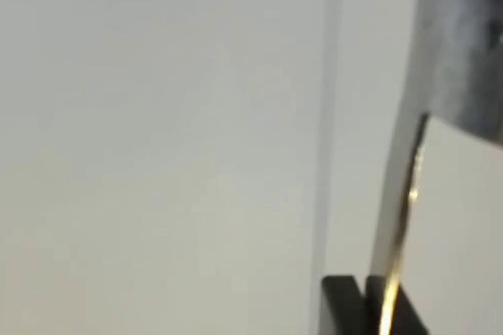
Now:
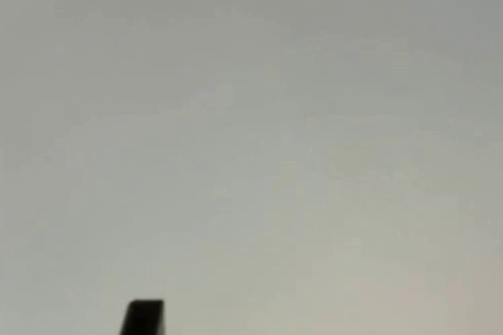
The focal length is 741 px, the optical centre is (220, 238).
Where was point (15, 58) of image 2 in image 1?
out of view
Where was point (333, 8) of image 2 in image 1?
out of view
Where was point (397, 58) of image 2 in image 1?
out of view
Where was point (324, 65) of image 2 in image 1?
out of view
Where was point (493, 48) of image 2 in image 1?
out of view
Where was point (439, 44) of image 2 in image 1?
out of view
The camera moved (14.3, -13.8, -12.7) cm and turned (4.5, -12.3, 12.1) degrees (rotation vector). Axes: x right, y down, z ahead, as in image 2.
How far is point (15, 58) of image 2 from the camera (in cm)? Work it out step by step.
Same point in image 1: out of view, so can't triangulate
Estimated depth ~ 52.3 cm
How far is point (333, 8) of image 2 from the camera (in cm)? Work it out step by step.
Same point in image 1: out of view, so can't triangulate
Estimated depth ~ 52.0 cm
